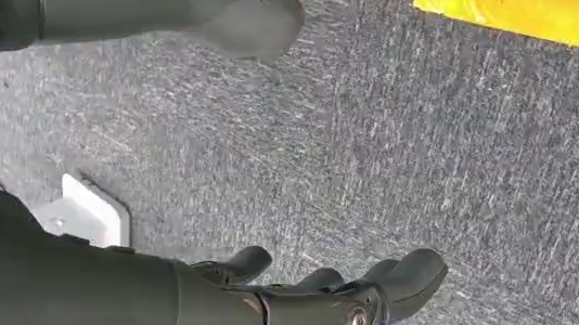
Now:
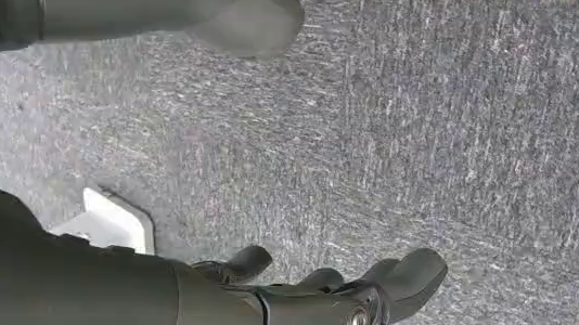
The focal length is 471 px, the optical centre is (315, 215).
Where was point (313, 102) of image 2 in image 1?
[301, 115]
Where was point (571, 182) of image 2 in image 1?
[540, 221]
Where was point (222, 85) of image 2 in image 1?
[213, 88]
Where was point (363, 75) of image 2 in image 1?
[352, 95]
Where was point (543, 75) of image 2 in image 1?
[523, 116]
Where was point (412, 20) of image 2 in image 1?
[404, 48]
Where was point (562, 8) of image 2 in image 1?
[545, 55]
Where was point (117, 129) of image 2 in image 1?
[103, 119]
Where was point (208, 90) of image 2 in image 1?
[199, 91]
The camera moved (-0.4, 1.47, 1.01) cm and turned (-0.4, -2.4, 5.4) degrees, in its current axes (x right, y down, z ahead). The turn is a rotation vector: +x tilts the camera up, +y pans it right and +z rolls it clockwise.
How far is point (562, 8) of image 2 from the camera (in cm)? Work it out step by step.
Match in image 1: (545, 55)
Lens distortion: small
Without the rotation = (545, 55) rotated by (0.4, 2.4, -5.4) degrees = (554, 26)
Parallax in y = 26 − 8 = 18 px
Pixels from centre = 26 − 215 = -189 px
Depth = (focal length × move down − pixels from centre × move ahead) ÷ parallax = (471 × 1.47 − (-189) × 1.01) ÷ 18 = (692.37 − (-190.89)) ÷ 18 = 883.26 ÷ 18 = 49.1 cm
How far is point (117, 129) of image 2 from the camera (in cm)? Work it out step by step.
Match in image 1: (103, 119)
Lens distortion: small
Without the rotation = (103, 119) rotated by (0.4, 2.4, -5.4) degrees = (118, 136)
Parallax in y = 136 − 129 = 7 px, too small to triangulate
Depth by eye ≈ 109.7 cm
